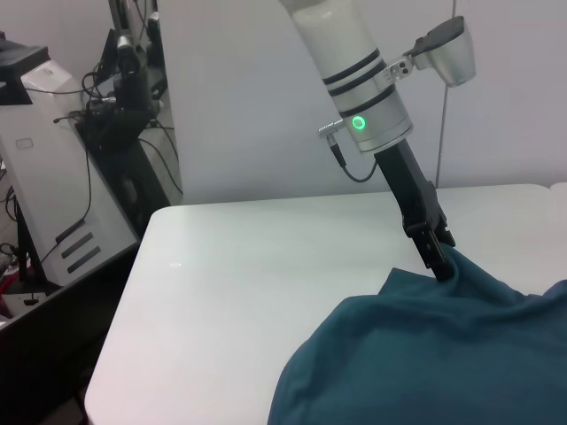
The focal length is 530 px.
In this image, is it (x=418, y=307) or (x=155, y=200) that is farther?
(x=155, y=200)

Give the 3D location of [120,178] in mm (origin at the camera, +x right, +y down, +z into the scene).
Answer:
(-542, -115, 1732)

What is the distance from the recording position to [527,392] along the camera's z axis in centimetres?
43.6

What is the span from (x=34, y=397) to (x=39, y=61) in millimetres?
1413

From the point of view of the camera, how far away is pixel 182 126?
0.776 metres

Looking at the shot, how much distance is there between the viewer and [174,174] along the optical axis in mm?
1863

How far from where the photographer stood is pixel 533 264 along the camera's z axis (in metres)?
0.611

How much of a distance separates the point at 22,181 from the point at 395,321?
1.486 meters

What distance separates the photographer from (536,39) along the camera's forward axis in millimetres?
707

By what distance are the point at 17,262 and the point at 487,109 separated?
1740mm

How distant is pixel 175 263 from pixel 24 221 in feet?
4.327

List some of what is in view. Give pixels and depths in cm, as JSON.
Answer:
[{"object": "white equipment cabinet", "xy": [53, 177], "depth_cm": 166.5}, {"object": "shirt", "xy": [425, 355], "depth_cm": 48.0}]

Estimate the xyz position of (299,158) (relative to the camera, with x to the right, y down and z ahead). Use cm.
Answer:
(1.5, -8.3, 79.4)

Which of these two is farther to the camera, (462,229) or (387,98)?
(462,229)

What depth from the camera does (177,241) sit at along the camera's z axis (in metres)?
0.704

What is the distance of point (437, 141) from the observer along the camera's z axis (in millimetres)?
779

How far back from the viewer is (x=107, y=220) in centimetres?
173.5
